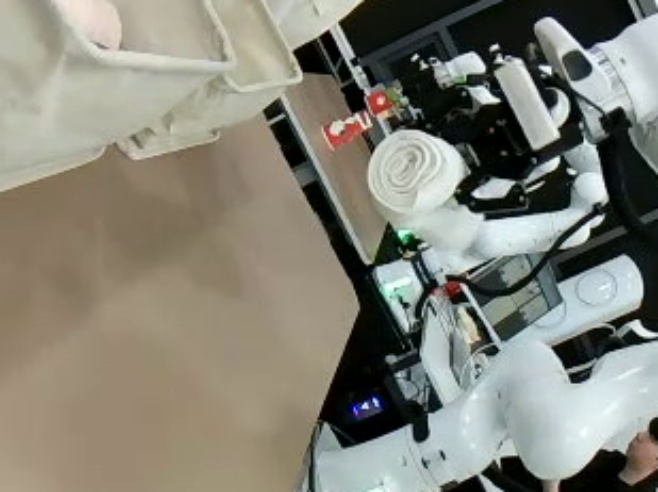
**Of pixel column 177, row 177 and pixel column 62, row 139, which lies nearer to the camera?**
pixel column 62, row 139

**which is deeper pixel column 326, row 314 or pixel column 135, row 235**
pixel column 326, row 314

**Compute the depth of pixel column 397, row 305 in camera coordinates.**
about 219.0 cm

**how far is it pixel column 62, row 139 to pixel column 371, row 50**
about 429.3 cm

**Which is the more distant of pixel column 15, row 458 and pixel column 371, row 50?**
pixel column 371, row 50

